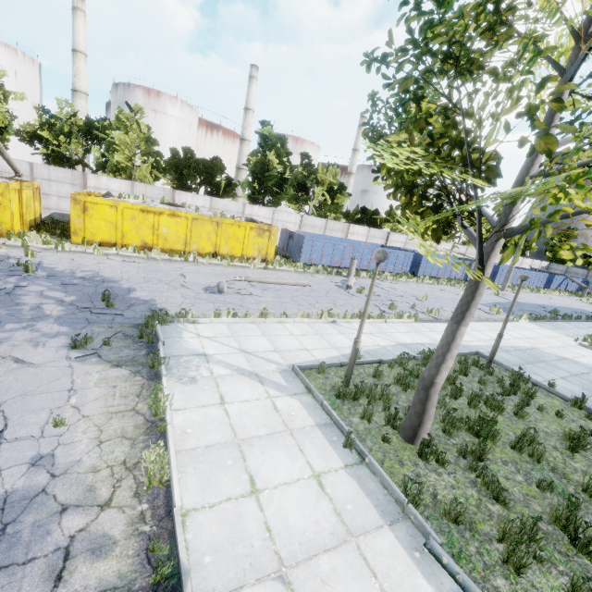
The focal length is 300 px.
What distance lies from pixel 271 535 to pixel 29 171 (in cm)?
2588

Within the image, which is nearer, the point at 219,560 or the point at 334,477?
the point at 219,560

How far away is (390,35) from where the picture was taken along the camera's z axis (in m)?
3.29

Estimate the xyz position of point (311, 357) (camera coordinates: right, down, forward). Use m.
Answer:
(0.44, 1.77, 8.52)

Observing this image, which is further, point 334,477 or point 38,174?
point 38,174

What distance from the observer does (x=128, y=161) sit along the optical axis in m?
22.8

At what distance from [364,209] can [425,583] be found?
3732 centimetres

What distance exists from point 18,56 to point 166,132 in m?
18.8

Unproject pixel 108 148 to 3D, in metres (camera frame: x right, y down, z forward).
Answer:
(-14.62, -11.52, 23.11)

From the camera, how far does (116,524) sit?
3.49 metres

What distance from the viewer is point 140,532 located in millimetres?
3465

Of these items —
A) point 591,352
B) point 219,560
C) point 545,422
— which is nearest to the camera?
point 219,560

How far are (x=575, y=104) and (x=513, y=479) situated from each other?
6.48 metres

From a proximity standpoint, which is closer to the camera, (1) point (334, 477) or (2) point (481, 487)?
(1) point (334, 477)

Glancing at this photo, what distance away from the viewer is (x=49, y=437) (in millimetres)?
4430

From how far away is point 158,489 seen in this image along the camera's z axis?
3.99 metres

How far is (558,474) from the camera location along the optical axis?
18.9 ft

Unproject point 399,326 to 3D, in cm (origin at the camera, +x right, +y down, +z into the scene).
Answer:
(451, 131, 1293)

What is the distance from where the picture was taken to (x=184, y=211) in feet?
59.2

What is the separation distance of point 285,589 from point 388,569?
4.29 ft

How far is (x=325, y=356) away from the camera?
8.74 metres

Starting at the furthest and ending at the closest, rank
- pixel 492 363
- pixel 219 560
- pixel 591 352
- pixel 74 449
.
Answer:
pixel 591 352
pixel 492 363
pixel 74 449
pixel 219 560

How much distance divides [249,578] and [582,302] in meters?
46.5
